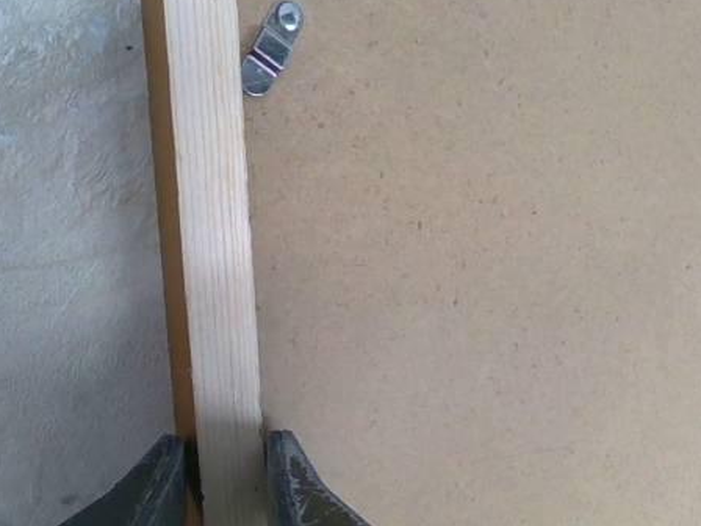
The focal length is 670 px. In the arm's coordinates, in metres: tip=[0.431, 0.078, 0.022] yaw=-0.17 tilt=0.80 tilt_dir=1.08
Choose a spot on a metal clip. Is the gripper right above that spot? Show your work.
Metal clip: at (266, 61)
Where the gripper would land: (229, 448)
Error right in the picture ≈ 0.009 m
Error up in the picture ≈ 0.084 m
Picture right, in the arm's axes = (cos(yaw), sin(yaw)) = (cos(-0.17), sin(-0.17)) = (0.986, -0.169)
Picture up, in the arm's axes = (-sin(yaw), cos(yaw)) = (0.169, 0.986)
Move = error right × picture right + error up × picture up = 0.009 × (0.986, -0.169) + 0.084 × (0.169, 0.986) = (0.023, 0.081) m
Target = tip + move = (0.431, 0.078) + (0.023, 0.081) = (0.454, 0.159) m
Distance to move = √(0.023² + 0.081²) = 0.084 m
Lined up (within 0.02 m)? 0.084 ≥ 0.02, so no
